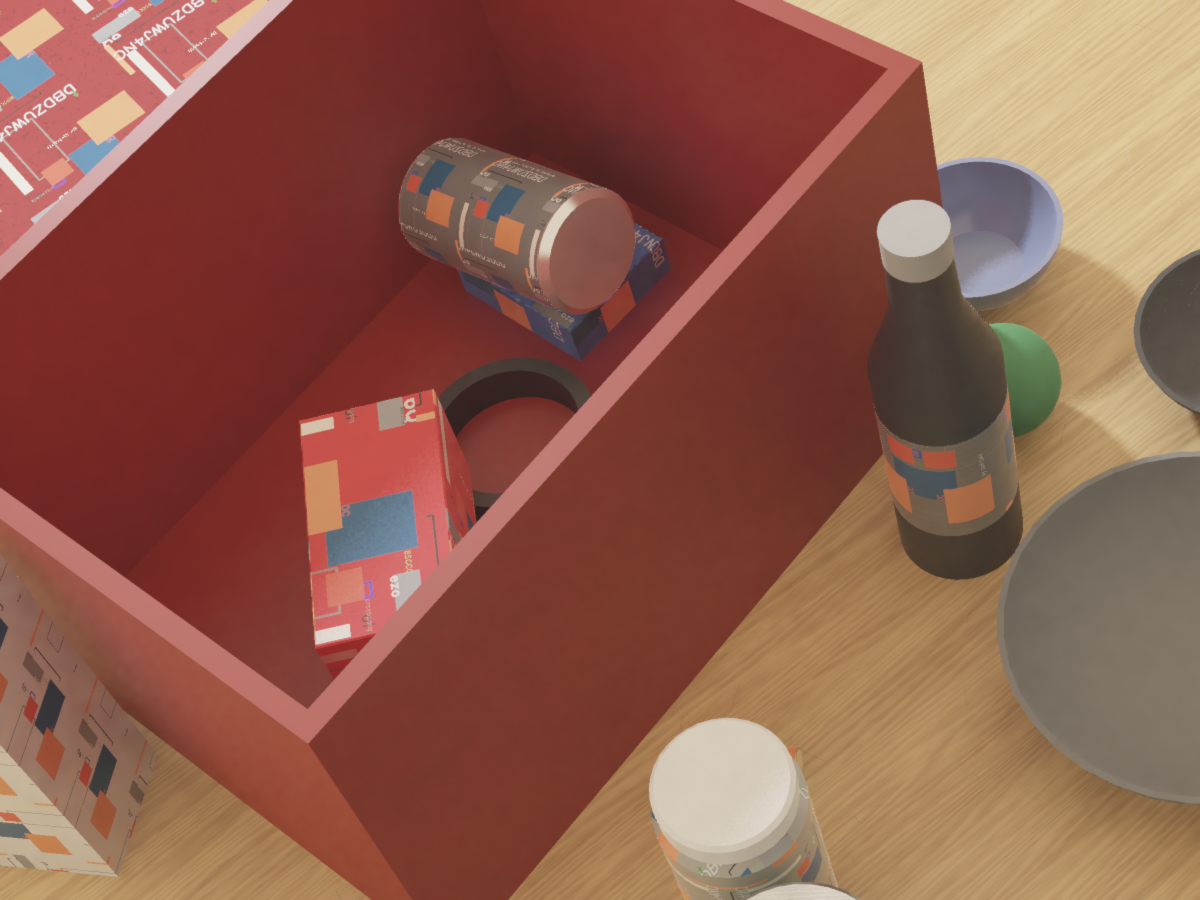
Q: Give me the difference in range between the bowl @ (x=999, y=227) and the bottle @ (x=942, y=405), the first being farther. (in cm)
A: About 22.2 cm.
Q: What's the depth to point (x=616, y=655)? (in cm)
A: 107.2 cm, roughly.
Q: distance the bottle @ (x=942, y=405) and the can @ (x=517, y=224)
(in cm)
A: 26.6 cm or so.
